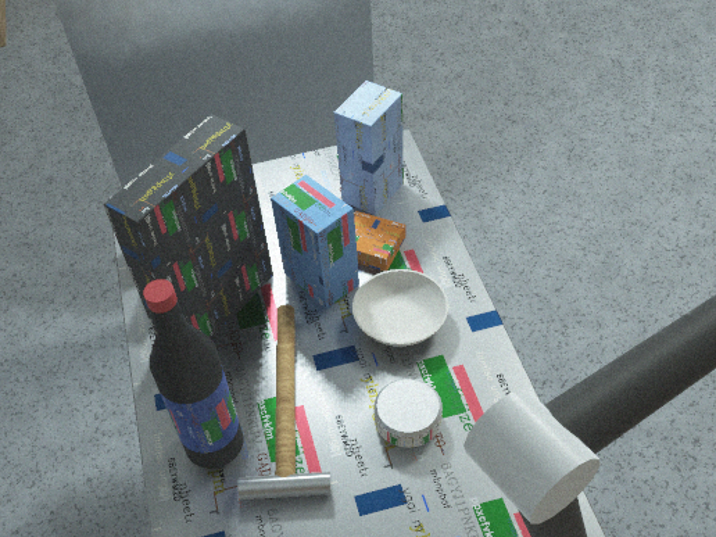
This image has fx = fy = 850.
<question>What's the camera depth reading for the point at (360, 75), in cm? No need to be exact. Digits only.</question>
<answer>168</answer>
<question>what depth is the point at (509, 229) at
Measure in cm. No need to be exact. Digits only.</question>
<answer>214</answer>
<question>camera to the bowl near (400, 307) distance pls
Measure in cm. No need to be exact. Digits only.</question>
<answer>120</answer>
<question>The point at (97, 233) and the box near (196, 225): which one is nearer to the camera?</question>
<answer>box near (196, 225)</answer>
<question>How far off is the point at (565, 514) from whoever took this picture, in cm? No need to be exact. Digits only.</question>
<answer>60</answer>
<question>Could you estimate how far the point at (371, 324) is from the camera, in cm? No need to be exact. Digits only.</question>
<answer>117</answer>
